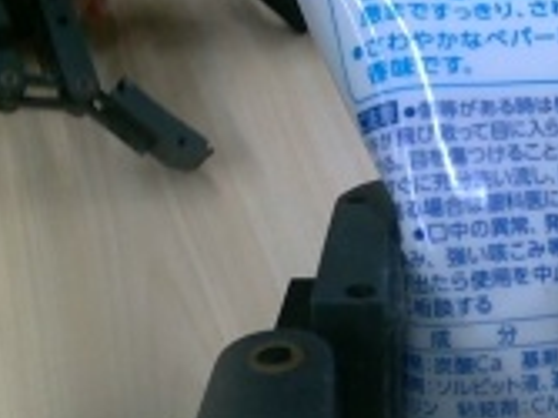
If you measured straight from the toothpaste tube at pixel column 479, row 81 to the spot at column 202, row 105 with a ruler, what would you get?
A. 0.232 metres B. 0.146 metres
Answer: A.
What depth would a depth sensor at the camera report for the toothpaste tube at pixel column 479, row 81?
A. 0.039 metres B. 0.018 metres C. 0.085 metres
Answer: C.
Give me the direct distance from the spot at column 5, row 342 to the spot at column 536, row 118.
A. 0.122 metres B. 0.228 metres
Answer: B.
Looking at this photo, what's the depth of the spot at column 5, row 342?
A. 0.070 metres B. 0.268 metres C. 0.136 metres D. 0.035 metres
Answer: B.
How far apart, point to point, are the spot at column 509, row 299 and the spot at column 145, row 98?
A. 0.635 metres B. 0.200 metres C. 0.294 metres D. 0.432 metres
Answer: B.
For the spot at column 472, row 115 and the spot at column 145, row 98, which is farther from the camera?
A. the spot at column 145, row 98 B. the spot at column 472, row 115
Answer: A.
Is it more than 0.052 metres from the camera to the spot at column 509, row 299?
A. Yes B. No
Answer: A.
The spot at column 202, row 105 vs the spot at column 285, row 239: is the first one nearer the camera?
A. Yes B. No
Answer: B.
